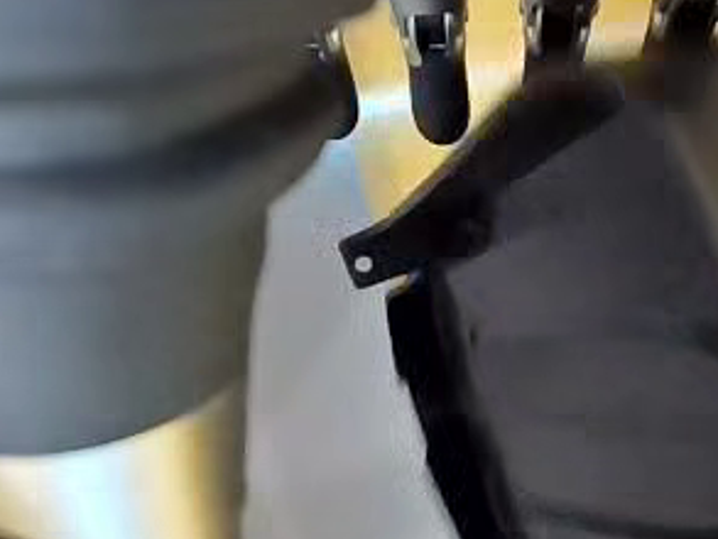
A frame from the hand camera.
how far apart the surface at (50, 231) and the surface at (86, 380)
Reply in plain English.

About 18 mm, straight-line.

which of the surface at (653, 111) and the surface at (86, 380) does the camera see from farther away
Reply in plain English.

The surface at (653, 111) lies farther out.

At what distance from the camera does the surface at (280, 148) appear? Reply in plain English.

64 mm.

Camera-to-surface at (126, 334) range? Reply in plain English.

It's about 69 mm away.

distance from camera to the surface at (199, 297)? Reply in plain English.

Around 69 mm.

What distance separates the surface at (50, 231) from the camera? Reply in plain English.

Depth: 59 mm.

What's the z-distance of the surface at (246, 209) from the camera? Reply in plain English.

Around 65 mm.

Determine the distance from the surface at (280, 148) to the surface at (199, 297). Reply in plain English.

Roughly 15 mm.

